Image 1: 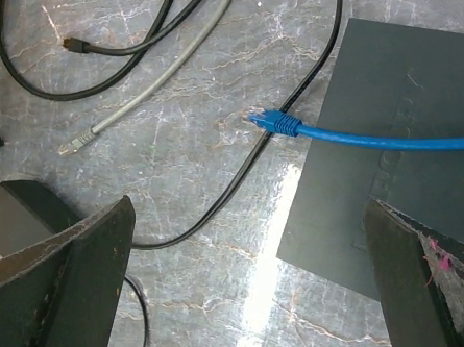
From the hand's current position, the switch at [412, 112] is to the right.
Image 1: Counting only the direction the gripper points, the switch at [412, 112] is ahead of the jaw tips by 8.8 cm.
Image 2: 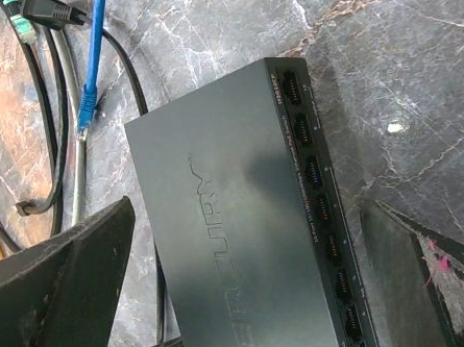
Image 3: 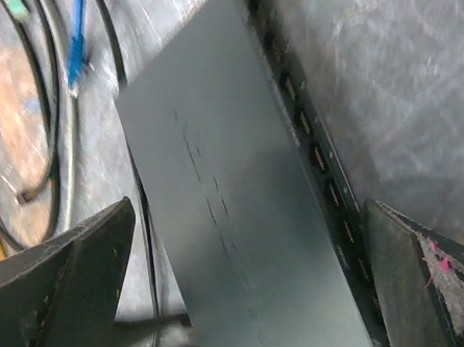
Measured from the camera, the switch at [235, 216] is 16.9 cm away.
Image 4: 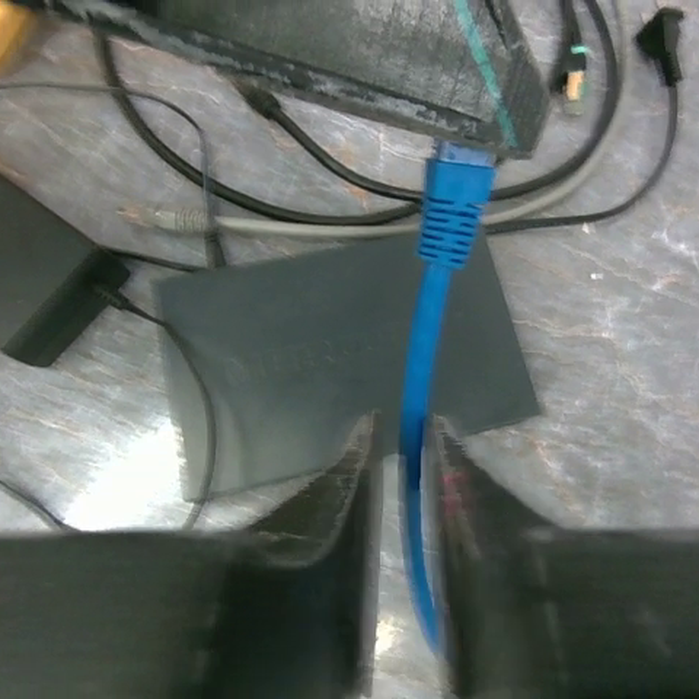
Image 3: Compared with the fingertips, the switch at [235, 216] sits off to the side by 0.6 cm left.
